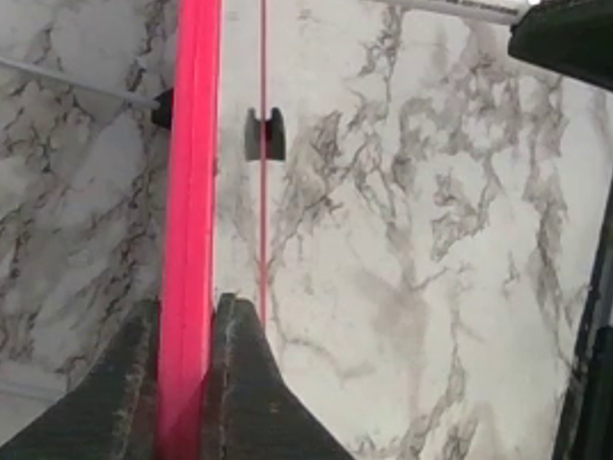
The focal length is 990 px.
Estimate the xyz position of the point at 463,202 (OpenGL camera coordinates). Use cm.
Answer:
(9.4, 1.7, -61.3)

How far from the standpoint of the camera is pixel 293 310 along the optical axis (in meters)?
0.49

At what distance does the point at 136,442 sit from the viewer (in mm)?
92

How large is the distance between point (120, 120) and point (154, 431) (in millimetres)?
389

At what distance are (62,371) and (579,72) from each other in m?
0.24

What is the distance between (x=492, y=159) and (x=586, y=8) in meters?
0.42

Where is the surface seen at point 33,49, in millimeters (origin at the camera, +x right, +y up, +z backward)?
(-128, 84, -453)

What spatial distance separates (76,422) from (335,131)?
0.48 m

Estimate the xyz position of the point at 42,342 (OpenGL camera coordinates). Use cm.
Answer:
(-10.6, -4.5, -39.3)

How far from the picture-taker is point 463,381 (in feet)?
1.78

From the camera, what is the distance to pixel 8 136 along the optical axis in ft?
1.39

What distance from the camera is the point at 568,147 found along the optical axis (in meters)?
0.72

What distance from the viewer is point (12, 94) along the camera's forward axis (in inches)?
17.10

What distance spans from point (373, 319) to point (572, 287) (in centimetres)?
18.6

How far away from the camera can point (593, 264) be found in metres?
0.68

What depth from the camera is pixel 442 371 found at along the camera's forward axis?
534 mm

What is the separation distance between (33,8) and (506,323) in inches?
12.57

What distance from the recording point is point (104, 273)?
16.76 inches
